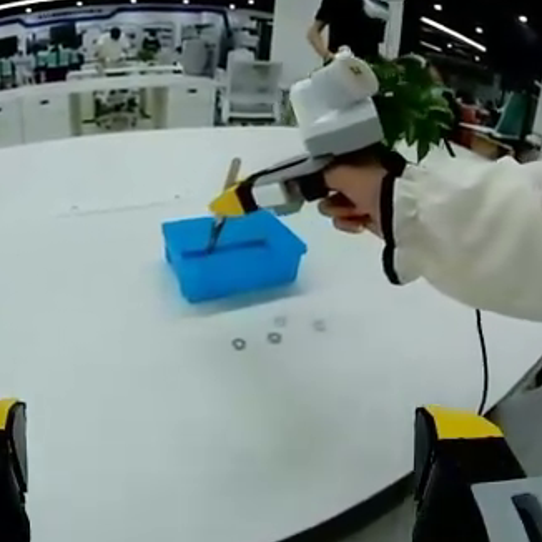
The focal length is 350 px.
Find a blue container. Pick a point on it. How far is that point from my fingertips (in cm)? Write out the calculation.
Where the fingertips would meet: pixel (235, 402), depth: about 11.6 cm
Blue container: pixel (246, 245), depth: about 52.9 cm
Forward = object depth - fingertip depth = 52.9 - 11.6 = 41.3 cm
Right of the fingertips: about 2.9 cm
Down from the fingertips: about -4.7 cm
Total distance = sqrt(forward^2 + right^2 + down^2) = sqrt(41.3^2 + 2.9^2 + (-4.7)^2) = 41.7 cm
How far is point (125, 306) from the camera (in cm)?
40.2
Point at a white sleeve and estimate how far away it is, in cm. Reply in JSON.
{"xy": [479, 238], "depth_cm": 20.1}
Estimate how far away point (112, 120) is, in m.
4.365
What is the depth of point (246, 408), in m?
0.294
